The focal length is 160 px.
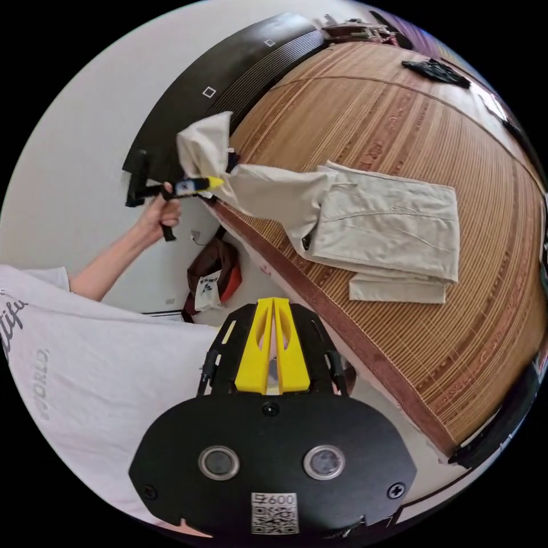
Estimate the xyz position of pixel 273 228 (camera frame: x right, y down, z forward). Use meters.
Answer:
(0.003, -0.213, 0.628)

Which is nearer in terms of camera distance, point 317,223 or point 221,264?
point 317,223

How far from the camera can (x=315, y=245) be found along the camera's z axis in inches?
19.70

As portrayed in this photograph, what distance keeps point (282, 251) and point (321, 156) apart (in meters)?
0.421

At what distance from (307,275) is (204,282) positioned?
1338mm

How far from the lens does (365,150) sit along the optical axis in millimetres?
416

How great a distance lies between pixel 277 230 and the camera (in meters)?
0.619

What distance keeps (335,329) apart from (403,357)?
0.256 m

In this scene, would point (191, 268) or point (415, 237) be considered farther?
point (191, 268)

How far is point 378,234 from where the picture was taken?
41.1 cm

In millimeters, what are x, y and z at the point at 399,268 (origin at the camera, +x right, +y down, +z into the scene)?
(365, -37, 382)

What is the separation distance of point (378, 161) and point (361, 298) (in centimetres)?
48.3

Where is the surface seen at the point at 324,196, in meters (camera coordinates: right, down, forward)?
(0.170, -0.277, 0.473)

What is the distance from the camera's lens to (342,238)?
1.534ft

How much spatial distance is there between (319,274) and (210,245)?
1342 millimetres

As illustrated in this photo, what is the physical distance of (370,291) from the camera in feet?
1.479

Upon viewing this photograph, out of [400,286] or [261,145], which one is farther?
[261,145]

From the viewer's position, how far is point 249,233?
0.692m

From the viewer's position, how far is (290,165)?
585mm

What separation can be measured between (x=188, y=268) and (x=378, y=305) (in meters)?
1.888

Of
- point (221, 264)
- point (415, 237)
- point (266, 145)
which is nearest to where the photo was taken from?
point (415, 237)

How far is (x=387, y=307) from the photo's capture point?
0.423 meters

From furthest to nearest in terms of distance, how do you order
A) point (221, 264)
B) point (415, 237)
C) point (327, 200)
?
1. point (221, 264)
2. point (327, 200)
3. point (415, 237)
